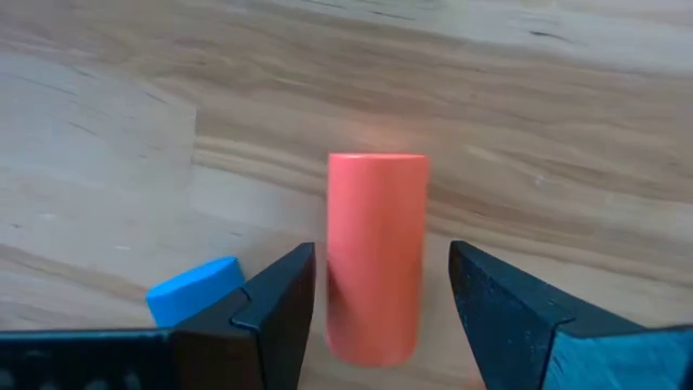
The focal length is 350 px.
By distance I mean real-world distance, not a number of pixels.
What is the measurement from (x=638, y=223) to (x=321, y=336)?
0.399 ft

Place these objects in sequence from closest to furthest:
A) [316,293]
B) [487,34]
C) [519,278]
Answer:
[519,278]
[487,34]
[316,293]

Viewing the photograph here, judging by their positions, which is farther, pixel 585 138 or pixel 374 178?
pixel 585 138

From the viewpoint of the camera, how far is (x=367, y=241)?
0.096 metres

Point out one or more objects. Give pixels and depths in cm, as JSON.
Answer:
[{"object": "red-orange cylinder block", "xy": [377, 234], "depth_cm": 9.6}, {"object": "blue block", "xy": [195, 291], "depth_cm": 11.4}]

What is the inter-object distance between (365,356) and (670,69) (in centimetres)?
13.1

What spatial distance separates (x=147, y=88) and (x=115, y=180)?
0.130 ft

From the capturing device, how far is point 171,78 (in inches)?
5.14

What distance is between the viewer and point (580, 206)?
120mm

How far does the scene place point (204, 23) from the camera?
0.415ft

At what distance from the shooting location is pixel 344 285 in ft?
0.327

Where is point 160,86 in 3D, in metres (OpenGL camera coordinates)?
(-0.073, 0.042, -0.132)

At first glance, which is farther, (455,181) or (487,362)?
(455,181)

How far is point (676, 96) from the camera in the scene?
0.112 metres

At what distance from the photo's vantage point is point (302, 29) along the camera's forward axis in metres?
0.123

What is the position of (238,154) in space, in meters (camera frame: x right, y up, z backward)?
(-0.043, 0.016, -0.132)

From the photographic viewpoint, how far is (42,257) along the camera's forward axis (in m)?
0.149

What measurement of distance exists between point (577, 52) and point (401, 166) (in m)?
0.074
